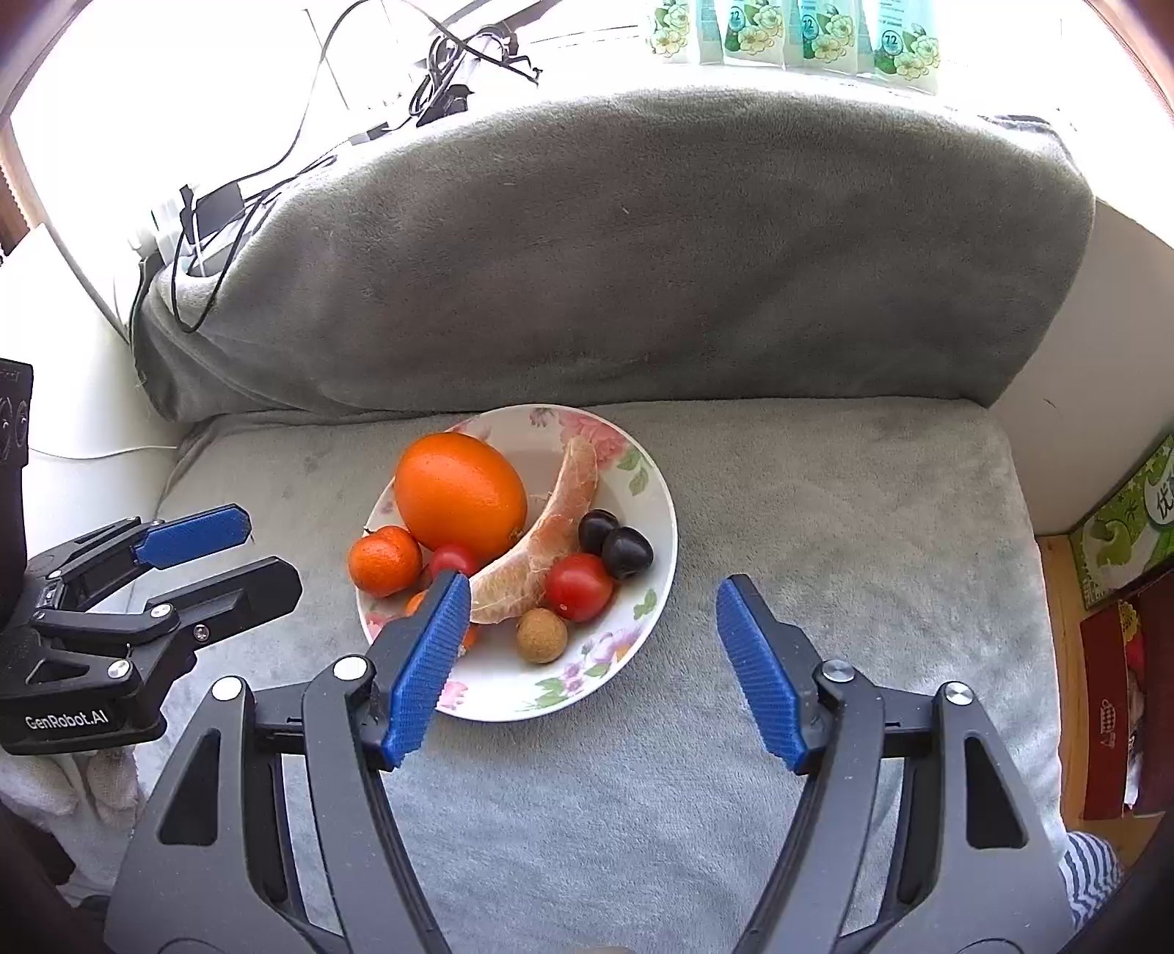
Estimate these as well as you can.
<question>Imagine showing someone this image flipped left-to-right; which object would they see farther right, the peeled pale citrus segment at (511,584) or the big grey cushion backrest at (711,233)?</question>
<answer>the peeled pale citrus segment</answer>
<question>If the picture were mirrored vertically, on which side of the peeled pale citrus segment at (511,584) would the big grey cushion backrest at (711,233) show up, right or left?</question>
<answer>right</answer>
